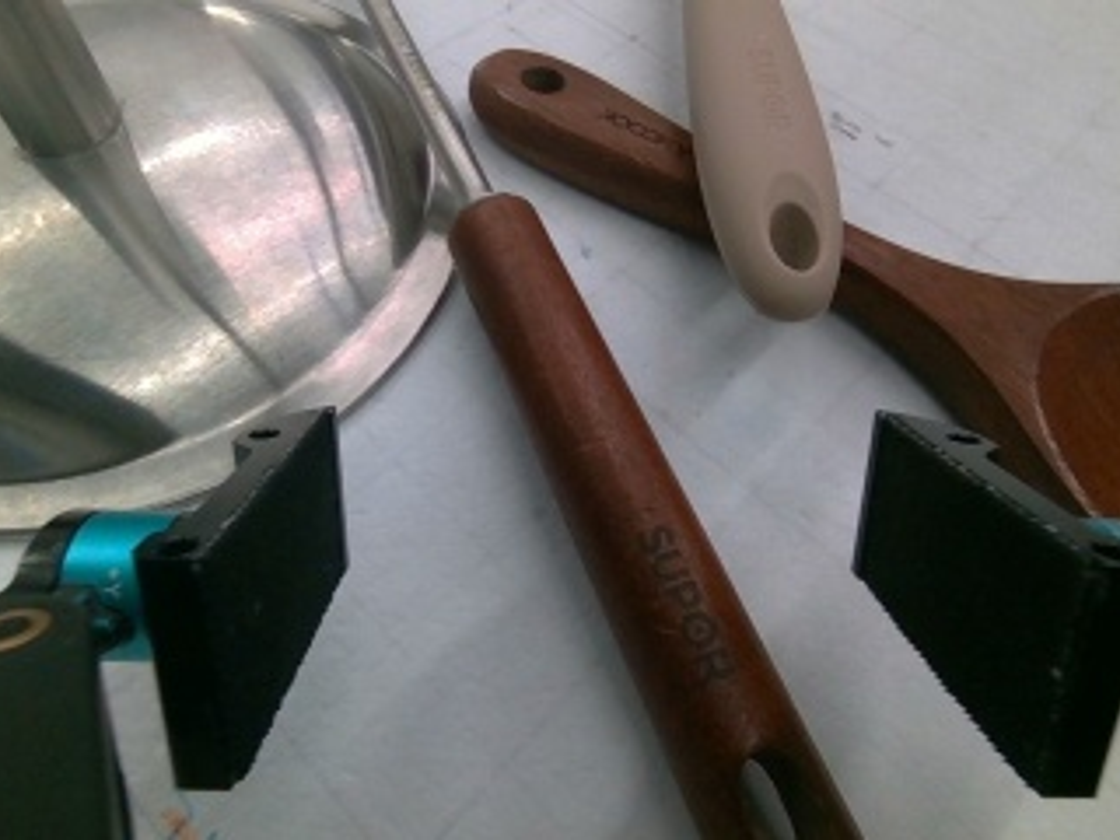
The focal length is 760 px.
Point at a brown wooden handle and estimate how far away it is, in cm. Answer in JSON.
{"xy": [715, 698], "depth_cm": 9.7}
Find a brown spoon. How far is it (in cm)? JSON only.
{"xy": [1107, 376], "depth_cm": 12.8}
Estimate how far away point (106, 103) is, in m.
0.14
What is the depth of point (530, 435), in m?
0.12
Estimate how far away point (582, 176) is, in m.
0.16
